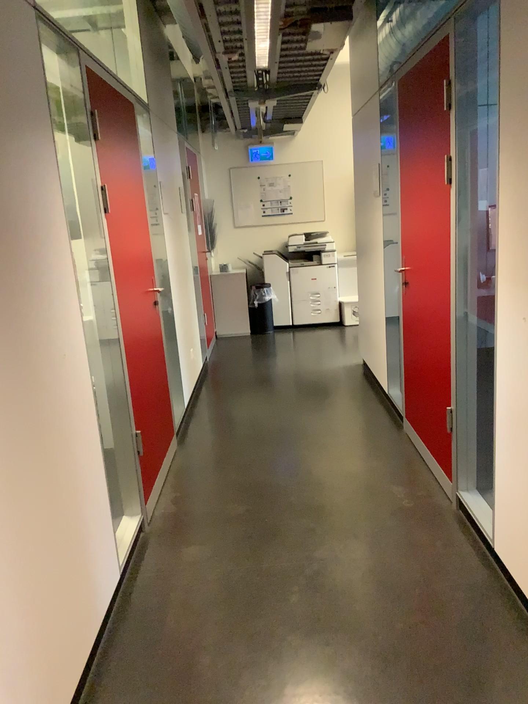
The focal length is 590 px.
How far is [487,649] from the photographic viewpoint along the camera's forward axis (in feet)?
6.33

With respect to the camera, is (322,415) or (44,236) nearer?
(44,236)

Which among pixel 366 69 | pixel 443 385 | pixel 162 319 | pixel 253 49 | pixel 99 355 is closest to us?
pixel 99 355

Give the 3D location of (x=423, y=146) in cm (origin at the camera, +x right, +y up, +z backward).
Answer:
(78, 97, -285)

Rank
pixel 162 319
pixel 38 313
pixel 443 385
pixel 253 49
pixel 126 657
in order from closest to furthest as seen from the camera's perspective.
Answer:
pixel 38 313 → pixel 126 657 → pixel 443 385 → pixel 253 49 → pixel 162 319

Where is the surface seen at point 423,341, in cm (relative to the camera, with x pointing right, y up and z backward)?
(82, 2, -299)

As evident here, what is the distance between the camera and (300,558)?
248 centimetres

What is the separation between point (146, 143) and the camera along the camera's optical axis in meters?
3.70

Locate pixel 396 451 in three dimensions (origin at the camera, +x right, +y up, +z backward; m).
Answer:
(0.79, -0.63, -3.48)

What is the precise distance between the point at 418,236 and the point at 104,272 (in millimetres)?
1564

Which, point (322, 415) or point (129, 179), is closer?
point (129, 179)

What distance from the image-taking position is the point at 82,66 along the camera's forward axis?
2350 mm

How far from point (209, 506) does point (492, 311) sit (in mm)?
1663

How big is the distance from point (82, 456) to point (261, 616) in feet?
2.88

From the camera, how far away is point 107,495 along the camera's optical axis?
238cm

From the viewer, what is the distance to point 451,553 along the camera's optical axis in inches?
96.1

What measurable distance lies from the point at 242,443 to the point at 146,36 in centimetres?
280

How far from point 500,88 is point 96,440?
6.07ft

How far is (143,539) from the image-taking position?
8.95ft

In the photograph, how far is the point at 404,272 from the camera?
129 inches

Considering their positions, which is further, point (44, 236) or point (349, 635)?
point (349, 635)

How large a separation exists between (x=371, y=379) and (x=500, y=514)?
2.64 m

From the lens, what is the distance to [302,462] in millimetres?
3424
